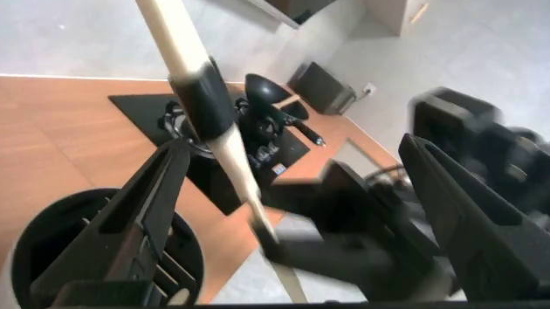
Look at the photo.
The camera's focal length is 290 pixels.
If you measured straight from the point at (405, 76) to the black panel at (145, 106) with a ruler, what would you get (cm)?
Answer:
~138.5 centimeters
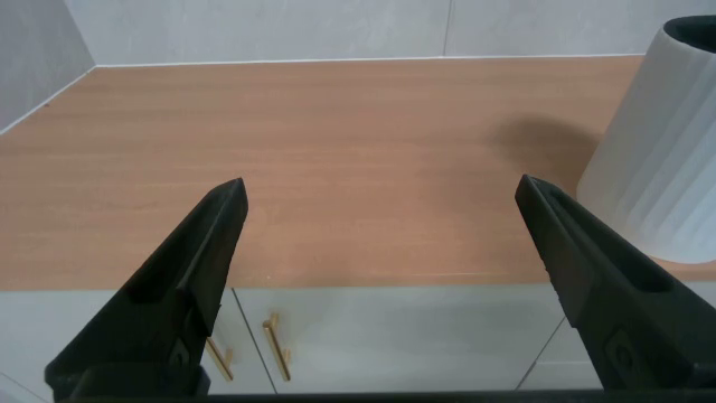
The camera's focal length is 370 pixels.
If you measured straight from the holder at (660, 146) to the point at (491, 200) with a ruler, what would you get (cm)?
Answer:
~16.8 centimeters
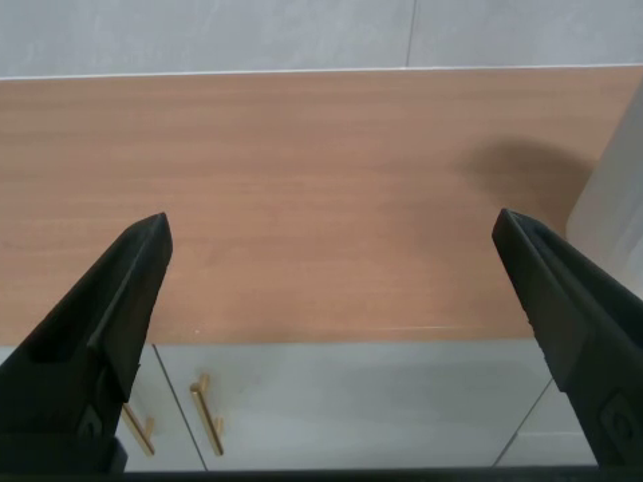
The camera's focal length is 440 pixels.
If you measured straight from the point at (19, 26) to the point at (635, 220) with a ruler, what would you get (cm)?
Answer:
~91.5 centimeters
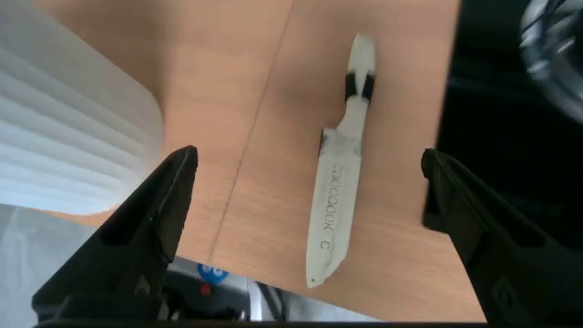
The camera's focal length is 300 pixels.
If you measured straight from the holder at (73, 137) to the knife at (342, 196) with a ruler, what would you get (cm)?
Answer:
~24.2 centimeters
